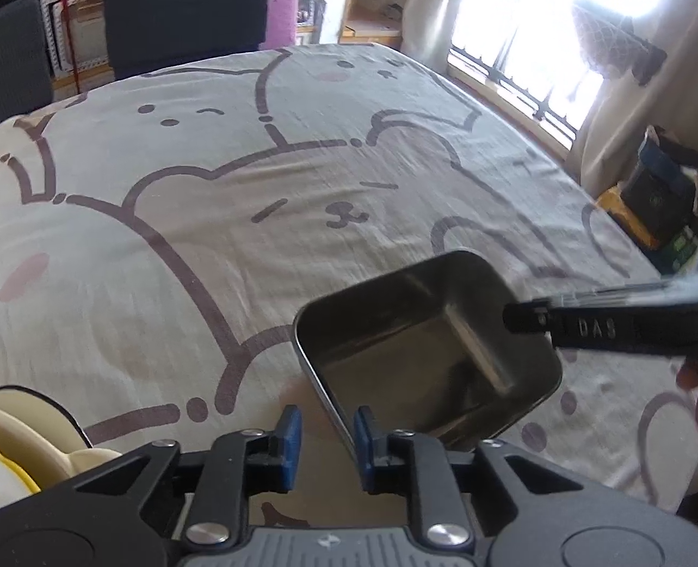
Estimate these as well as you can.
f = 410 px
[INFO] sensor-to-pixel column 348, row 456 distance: 20.8 centimetres
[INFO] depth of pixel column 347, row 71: 49.4 centimetres
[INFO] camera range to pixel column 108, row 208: 28.0 centimetres
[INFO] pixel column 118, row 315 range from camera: 22.9 centimetres
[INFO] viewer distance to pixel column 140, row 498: 6.1 centimetres
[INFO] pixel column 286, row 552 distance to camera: 5.1 centimetres
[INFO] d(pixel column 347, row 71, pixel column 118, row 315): 43.0 centimetres
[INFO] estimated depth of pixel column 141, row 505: 5.9 centimetres
